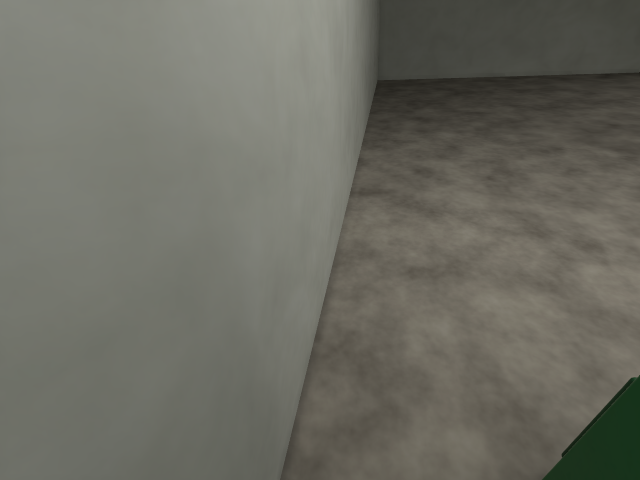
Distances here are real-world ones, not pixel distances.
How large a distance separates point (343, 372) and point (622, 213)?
6.661 feet

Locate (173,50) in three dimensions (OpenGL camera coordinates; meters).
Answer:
(-0.171, 0.221, -0.375)

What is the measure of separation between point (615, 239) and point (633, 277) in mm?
327

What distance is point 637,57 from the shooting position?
4.955 m

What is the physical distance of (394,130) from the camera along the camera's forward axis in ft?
11.471

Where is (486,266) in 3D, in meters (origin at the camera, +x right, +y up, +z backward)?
(0.861, -0.137, -1.658)

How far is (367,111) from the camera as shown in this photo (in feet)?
12.236

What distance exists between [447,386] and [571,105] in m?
4.287

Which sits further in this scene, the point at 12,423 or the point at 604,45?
the point at 604,45

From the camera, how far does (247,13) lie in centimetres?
55.5

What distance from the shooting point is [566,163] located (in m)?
2.579

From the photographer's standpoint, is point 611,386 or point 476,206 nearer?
point 611,386

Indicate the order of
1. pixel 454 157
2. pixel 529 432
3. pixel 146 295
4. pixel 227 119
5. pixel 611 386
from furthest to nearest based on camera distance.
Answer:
pixel 454 157 → pixel 611 386 → pixel 529 432 → pixel 227 119 → pixel 146 295

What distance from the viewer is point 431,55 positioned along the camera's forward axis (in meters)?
5.444

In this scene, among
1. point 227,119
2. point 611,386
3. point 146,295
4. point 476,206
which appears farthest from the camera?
point 476,206

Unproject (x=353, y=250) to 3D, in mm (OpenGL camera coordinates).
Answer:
(192, -60, -1833)

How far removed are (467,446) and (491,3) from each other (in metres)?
6.175

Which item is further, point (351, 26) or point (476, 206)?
point (476, 206)

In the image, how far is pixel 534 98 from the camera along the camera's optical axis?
4199 mm

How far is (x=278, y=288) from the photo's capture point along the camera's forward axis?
82.7 centimetres

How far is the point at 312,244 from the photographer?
3.945 feet

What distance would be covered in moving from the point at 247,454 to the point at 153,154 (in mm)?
647

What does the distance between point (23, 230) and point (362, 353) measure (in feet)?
3.996
